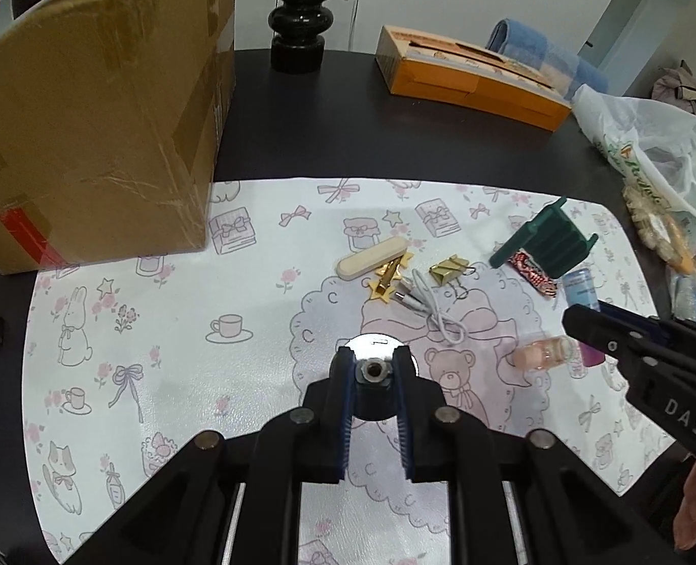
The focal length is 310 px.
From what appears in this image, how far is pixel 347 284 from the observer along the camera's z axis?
0.806 feet

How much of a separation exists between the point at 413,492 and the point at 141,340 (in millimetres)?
230

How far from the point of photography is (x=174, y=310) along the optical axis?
21.4 centimetres

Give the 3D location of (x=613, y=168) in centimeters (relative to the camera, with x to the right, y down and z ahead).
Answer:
(55.9, -24.1, 45.0)

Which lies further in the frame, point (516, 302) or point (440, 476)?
point (516, 302)

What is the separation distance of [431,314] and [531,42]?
794 millimetres

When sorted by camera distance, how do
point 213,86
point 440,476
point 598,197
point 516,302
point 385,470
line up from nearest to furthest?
point 440,476, point 385,470, point 213,86, point 516,302, point 598,197

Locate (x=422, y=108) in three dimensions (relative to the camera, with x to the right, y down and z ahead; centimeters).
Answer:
(10.0, -24.3, 37.7)

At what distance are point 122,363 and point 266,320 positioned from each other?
4.94 inches

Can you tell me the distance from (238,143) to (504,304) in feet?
1.032

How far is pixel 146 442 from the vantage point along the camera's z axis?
0.553ft

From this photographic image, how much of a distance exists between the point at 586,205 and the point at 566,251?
20.4 centimetres

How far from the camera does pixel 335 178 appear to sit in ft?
0.958

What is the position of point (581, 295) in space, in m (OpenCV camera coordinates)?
(0.127, 0.008, 0.136)

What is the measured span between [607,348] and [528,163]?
0.352 metres

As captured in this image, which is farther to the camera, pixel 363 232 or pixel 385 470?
pixel 363 232

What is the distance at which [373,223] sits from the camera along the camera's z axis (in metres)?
0.275

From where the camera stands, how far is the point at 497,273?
0.895ft

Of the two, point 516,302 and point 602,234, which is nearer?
point 516,302

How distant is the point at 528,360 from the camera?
217 millimetres

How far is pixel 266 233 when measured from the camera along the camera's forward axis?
0.836 ft

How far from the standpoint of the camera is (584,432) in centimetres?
21.2

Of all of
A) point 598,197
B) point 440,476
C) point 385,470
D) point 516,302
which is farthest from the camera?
point 598,197
